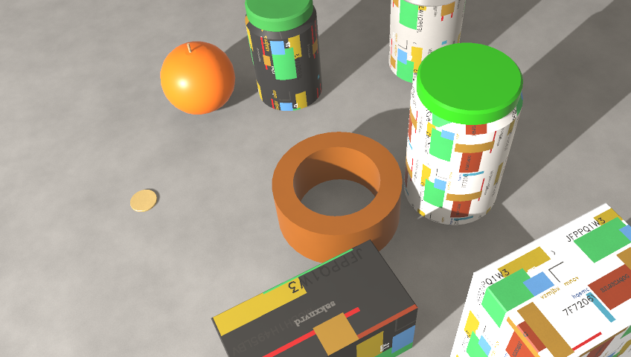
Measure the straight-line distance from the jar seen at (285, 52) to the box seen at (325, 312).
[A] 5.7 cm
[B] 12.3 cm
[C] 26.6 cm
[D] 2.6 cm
[C] 26.6 cm
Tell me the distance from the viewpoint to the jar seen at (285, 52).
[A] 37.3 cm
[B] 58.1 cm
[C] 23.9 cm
[B] 58.1 cm
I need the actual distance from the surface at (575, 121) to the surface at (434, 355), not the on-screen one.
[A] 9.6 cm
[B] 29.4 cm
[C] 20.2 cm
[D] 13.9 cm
[B] 29.4 cm
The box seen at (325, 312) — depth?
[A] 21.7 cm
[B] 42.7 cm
[B] 42.7 cm
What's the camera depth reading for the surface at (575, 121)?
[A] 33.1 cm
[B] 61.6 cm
[B] 61.6 cm
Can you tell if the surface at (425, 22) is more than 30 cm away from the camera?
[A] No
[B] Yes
[B] Yes
